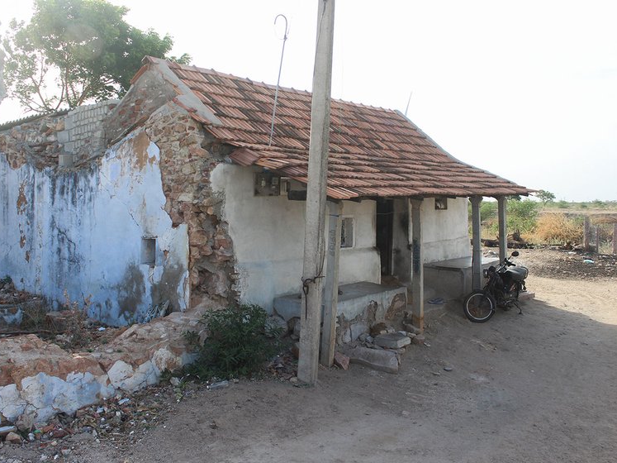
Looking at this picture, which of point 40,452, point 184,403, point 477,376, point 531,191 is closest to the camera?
point 40,452

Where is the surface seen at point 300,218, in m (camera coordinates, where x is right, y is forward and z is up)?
(-0.13, 8.48, 0.21)

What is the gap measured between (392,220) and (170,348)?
20.4 ft

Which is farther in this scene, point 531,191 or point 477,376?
point 531,191

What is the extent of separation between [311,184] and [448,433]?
3.17 metres

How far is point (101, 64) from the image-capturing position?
2036cm

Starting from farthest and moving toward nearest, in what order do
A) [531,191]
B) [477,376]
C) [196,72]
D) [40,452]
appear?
[531,191], [196,72], [477,376], [40,452]

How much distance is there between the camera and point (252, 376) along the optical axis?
664cm

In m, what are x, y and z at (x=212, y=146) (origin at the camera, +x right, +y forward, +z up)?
(-1.36, 7.39, 1.20)

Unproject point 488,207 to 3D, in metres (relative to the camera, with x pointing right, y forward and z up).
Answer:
(12.52, 36.84, 1.70)

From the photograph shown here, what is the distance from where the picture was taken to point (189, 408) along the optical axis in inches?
226

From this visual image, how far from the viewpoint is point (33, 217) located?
34.4 feet

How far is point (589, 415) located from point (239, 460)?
4260mm

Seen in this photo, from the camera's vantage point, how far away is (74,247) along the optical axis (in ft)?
31.1

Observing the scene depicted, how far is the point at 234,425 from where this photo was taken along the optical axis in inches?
216

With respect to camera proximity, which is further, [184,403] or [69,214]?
[69,214]

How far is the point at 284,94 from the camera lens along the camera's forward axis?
10.7 metres

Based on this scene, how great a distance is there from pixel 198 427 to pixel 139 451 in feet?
2.18

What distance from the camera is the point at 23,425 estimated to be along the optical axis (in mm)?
5043

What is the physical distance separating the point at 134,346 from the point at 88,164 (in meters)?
4.10

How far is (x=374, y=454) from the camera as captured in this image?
5.08 m

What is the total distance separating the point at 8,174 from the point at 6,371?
7671 mm

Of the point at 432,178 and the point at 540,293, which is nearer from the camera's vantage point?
the point at 432,178
